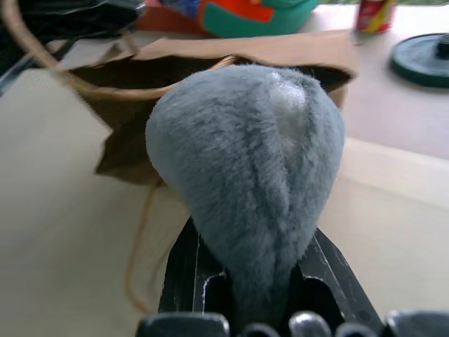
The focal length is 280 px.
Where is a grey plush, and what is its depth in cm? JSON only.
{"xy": [245, 176], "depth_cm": 5.6}
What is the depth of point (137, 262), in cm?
22.6
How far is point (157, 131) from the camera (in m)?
0.066
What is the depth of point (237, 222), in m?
0.056
